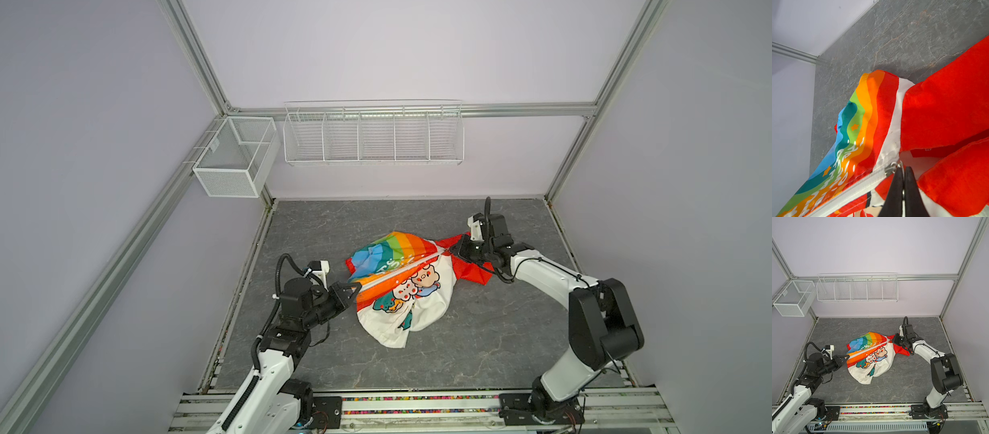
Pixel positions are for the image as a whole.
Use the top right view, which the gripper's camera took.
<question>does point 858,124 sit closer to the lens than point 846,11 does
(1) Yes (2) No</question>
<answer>(1) Yes</answer>
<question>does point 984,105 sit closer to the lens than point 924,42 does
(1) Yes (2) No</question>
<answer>(1) Yes</answer>
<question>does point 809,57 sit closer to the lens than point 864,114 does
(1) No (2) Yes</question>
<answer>(1) No</answer>
